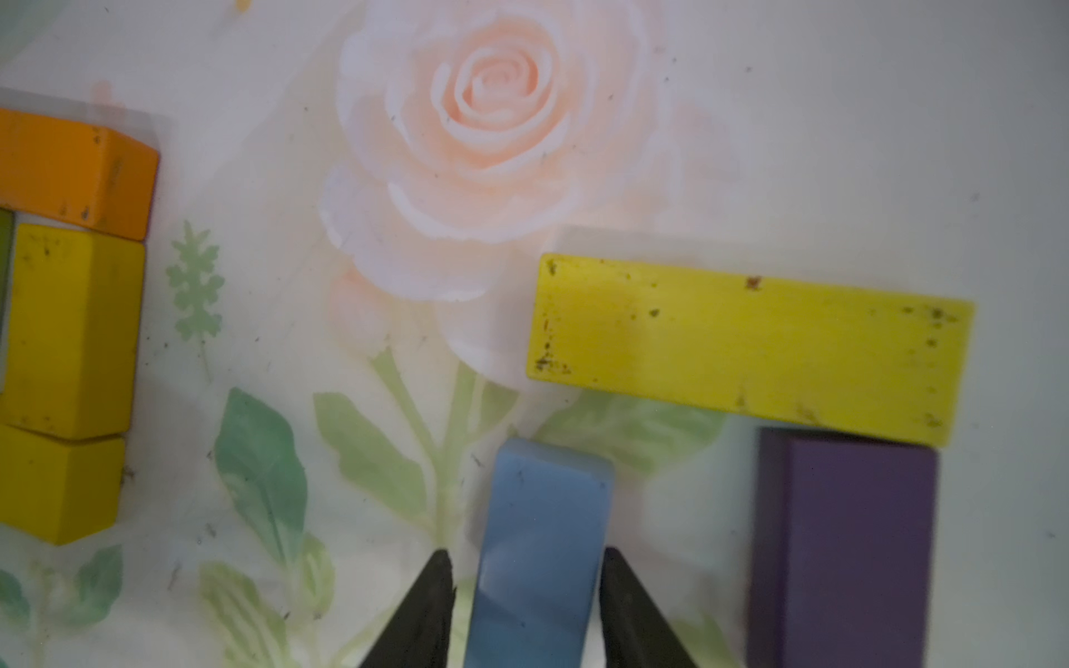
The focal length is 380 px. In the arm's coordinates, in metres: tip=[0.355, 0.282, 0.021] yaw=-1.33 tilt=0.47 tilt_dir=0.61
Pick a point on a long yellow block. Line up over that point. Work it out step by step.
Long yellow block: pixel (747, 340)
Spot straight below the gripper: (527, 560)
Gap right in the picture ≈ 0.049 m
Gap up in the picture ≈ 0.053 m
Picture right, in the arm's axes = (cos(yaw), sin(yaw)) = (cos(-1.33), sin(-1.33)) = (0.238, -0.971)
Picture up, in the arm's axes = (-sin(yaw), cos(yaw)) = (0.971, 0.238)
Move = gap right × picture right + gap up × picture up = 0.049 × (0.238, -0.971) + 0.053 × (0.971, 0.238) = (0.063, -0.035) m
Target = tip + move = (0.355, 0.282) + (0.063, -0.035) = (0.418, 0.247) m
Distance to move = √(0.063² + (-0.035)²) = 0.072 m
Lined up before the move (within 0.02 m)? 0.072 ≥ 0.02, so no
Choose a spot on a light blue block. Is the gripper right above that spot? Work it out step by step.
Light blue block: pixel (544, 507)
Spot straight below the gripper: (527, 560)
Gap right in the picture ≈ 0.005 m
Gap up in the picture ≈ 0.016 m
Picture right, in the arm's axes = (cos(yaw), sin(yaw)) = (cos(-1.33), sin(-1.33)) = (0.238, -0.971)
Picture up, in the arm's axes = (-sin(yaw), cos(yaw)) = (0.971, 0.238)
Move = gap right × picture right + gap up × picture up = 0.005 × (0.238, -0.971) + 0.016 × (0.971, 0.238) = (0.017, -0.001) m
Target = tip + move = (0.355, 0.282) + (0.017, -0.001) = (0.372, 0.281) m
Distance to move = √(0.017² + (-0.001)²) = 0.017 m
Lined up (within 0.02 m)? 0.017 < 0.02, so yes
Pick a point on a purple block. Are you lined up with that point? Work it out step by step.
Purple block: pixel (850, 549)
Spot straight below the gripper: (527, 560)
Gap right in the picture ≈ 0.071 m
Gap up in the picture ≈ 0.011 m
Picture right, in the arm's axes = (cos(yaw), sin(yaw)) = (cos(-1.33), sin(-1.33)) = (0.238, -0.971)
Picture up, in the arm's axes = (-sin(yaw), cos(yaw)) = (0.971, 0.238)
Move = gap right × picture right + gap up × picture up = 0.071 × (0.238, -0.971) + 0.011 × (0.971, 0.238) = (0.028, -0.066) m
Target = tip + move = (0.355, 0.282) + (0.028, -0.066) = (0.383, 0.216) m
Distance to move = √(0.028² + (-0.066)²) = 0.072 m
Lined up (within 0.02 m)? 0.072 ≥ 0.02, so no
